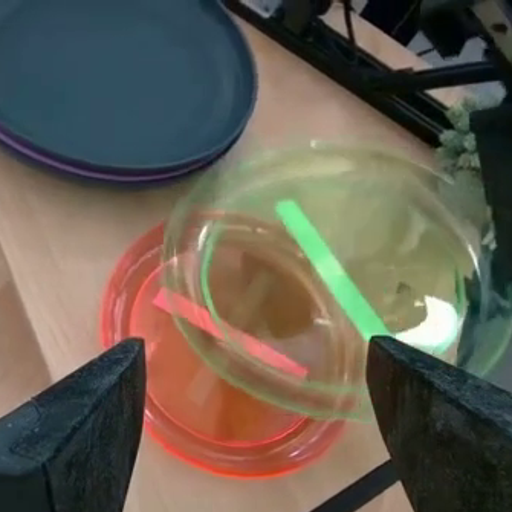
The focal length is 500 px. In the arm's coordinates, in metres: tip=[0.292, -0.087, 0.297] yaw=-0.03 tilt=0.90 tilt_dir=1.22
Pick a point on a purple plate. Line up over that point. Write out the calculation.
Purple plate: at (142, 178)
Spot straight below the gripper: (77, 490)
Offset right in the picture: about -0.007 m (measured parallel to the ground, though from here the point appears right of the landing spot)
Offset up in the picture: about 0.152 m
Picture right, in the arm's axes = (cos(yaw), sin(yaw)) = (cos(-0.03), sin(-0.03)) = (1.000, -0.030)
Picture up, in the arm's axes = (-sin(yaw), cos(yaw)) = (0.030, 1.000)
Move = offset right * picture right + offset up * picture up = -0.007 * (1.000, -0.030) + 0.152 * (0.030, 1.000) = (-0.002, 0.152) m
New position = tip + move = (0.292, -0.087) + (-0.002, 0.152) = (0.290, 0.065) m
Distance to move = sqrt((-0.002)^2 + 0.152^2) = 0.152 m
Lined up before moving (within 0.02 m)? 0.152 >= 0.02, so no
